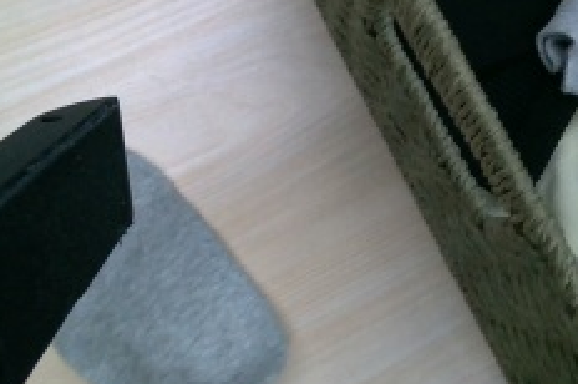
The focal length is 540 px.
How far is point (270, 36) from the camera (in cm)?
26.8
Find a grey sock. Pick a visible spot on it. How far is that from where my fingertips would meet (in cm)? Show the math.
Where the fingertips would meet: pixel (404, 127), depth ≈ 11.2 cm
Grey sock: pixel (170, 337), depth ≈ 23.5 cm
Ahead = object depth - fingertip depth = 23.5 - 11.2 = 12.3 cm
Right of the fingertips ≈ -9.1 cm
Down from the fingertips ≈ 9.4 cm
Distance = √(ahead² + right² + down²) = √(12.3² + (-9.1)² + 9.4²) = 18.0 cm
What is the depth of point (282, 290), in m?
0.243
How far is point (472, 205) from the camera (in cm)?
18.7
